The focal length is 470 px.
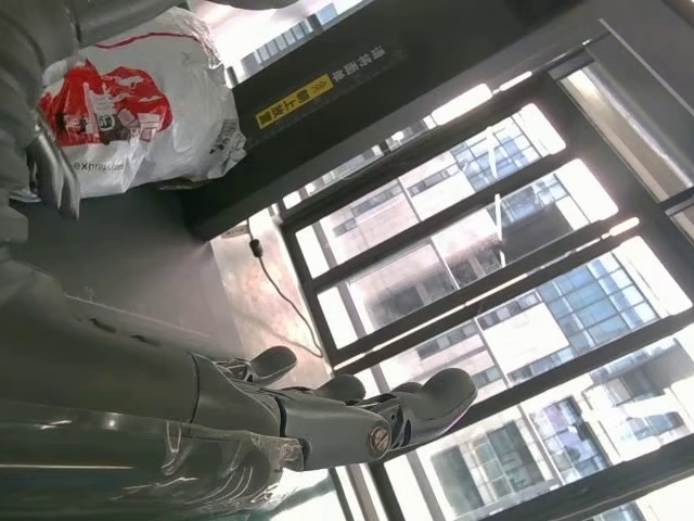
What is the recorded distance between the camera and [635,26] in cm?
273.4

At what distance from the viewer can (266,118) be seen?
49.7 cm

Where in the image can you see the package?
[143,109]

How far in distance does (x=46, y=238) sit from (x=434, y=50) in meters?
0.372

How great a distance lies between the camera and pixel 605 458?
2302mm

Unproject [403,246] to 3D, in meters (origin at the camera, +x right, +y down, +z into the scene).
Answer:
(0.379, -0.089, 3.114)

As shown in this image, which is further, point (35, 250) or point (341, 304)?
point (341, 304)

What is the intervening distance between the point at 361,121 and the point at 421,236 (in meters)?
2.665

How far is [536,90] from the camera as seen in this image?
308.7 cm

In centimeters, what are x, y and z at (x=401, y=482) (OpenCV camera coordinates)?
(31.6, 127.7, 266.0)

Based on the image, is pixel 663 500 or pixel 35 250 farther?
pixel 663 500

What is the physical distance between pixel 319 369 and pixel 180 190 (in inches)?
14.67

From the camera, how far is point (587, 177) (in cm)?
277.9

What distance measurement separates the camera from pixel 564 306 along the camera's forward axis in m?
2.600

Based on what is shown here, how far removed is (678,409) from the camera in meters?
2.235

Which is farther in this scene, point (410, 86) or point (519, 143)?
point (519, 143)

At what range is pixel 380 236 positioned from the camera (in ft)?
10.686

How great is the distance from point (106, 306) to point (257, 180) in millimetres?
212
